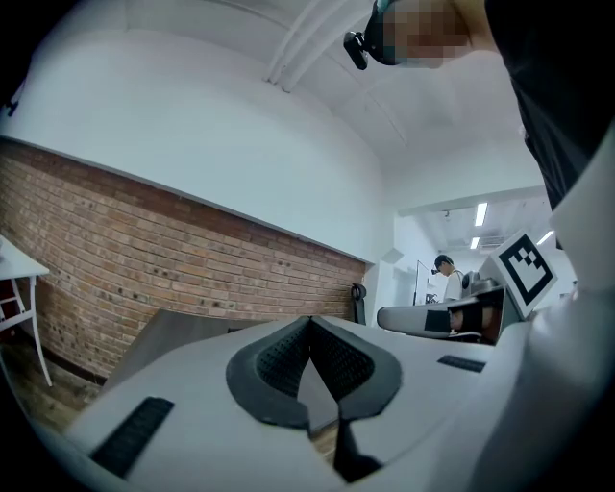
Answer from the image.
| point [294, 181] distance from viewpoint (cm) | 104.4 |
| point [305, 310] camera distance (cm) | 118.0 |
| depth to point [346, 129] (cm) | 159.4 |
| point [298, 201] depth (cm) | 105.2 |
